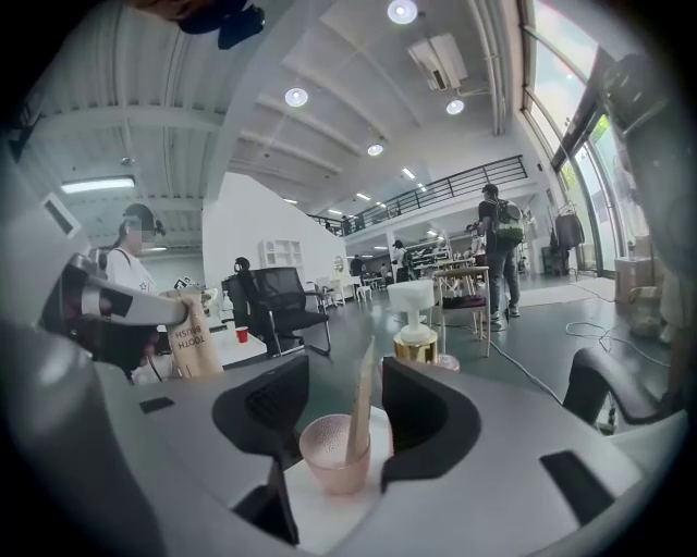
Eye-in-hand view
**Question:** How far is point column 253, row 210 from where the picture was taken?
**Answer:** ~3.29 m

**Question:** Which of these is closer to the viewer: point column 428, row 207 or point column 383, row 171?
**Answer:** point column 428, row 207

**Question:** Determine whether point column 342, row 283 or point column 281, row 302 is closer to the camera.
**Answer:** point column 281, row 302

**Question:** If I'm looking through this camera, how far away is point column 306, row 247?
**Answer:** ~4.32 m

**Question:** Say how far point column 428, row 207 is from point column 253, row 210.
**Answer:** ~5.00 m

**Question:** Say how far point column 342, row 283 is from point column 306, row 247.
**Answer:** ~1.42 m

**Question:** depth from camera for point column 442, row 163
**Answer:** ~4.44 m

